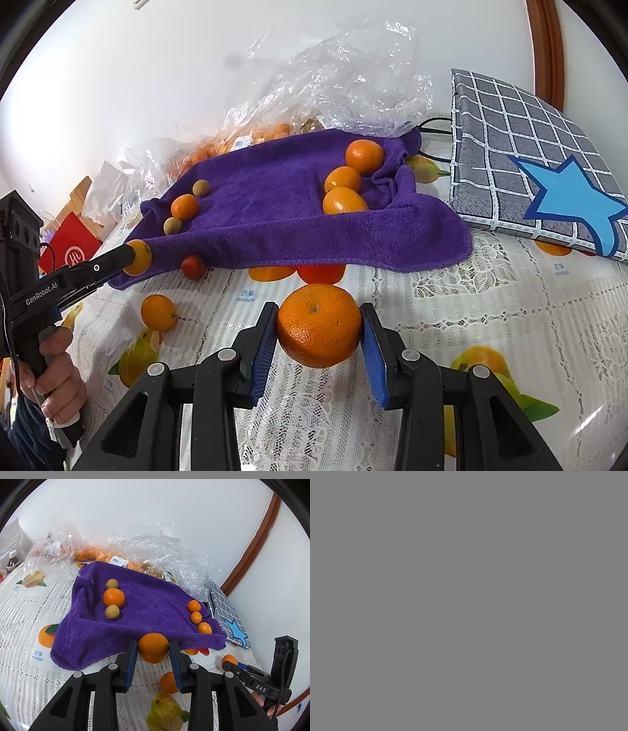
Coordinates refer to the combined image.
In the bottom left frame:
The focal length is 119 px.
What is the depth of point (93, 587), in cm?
19.4
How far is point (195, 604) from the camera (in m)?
0.333
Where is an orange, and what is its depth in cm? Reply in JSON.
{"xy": [153, 647], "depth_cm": 11.2}
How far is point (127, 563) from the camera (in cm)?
34.7
